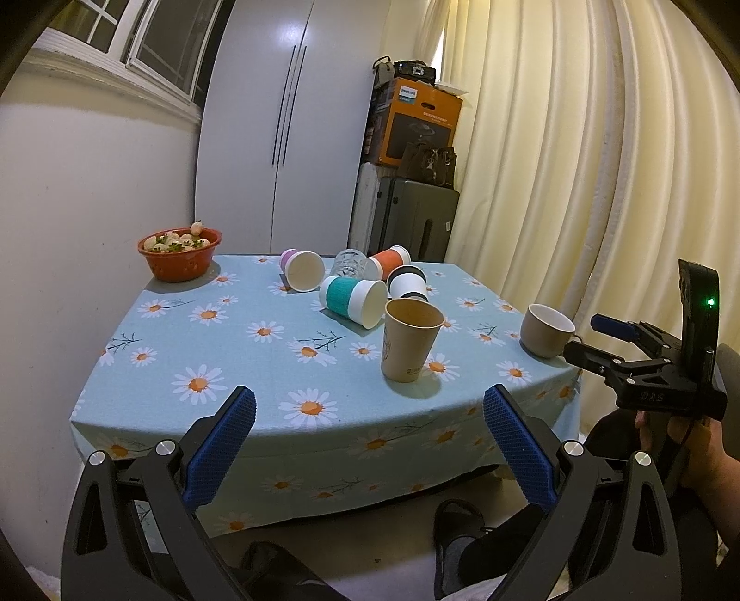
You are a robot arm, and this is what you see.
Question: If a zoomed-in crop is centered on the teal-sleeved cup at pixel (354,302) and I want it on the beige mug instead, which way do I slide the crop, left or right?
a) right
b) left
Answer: a

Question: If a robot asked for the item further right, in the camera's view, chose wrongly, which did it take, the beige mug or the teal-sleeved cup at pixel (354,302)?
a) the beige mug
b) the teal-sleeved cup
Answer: b

